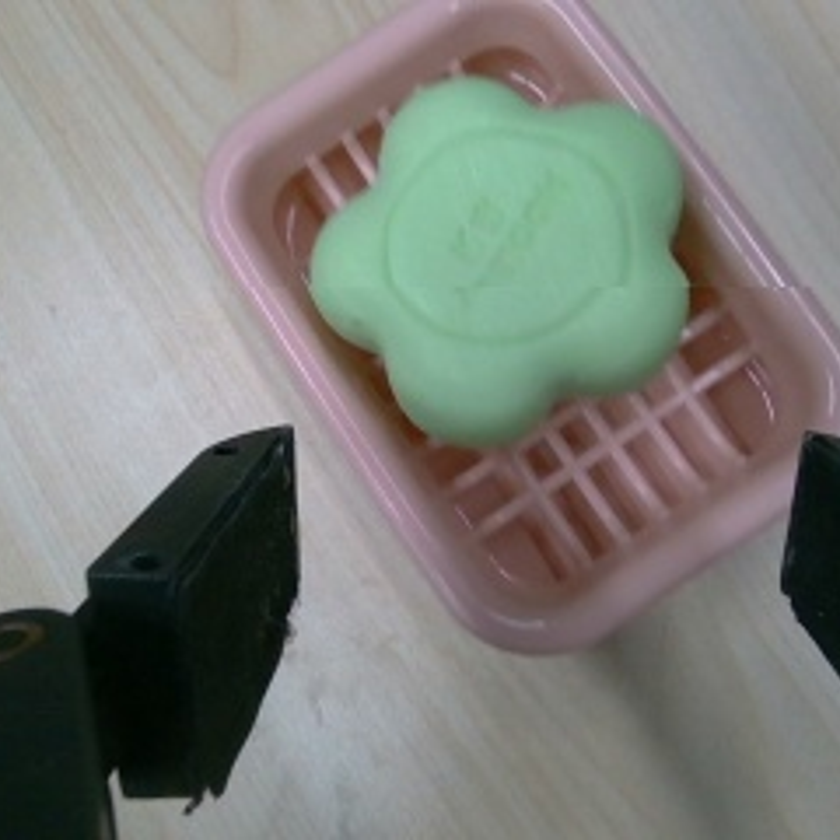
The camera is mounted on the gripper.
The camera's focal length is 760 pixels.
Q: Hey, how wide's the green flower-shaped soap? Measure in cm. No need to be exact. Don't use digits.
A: Six centimetres
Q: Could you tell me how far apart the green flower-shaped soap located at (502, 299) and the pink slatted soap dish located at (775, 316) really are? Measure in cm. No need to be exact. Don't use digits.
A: Five centimetres
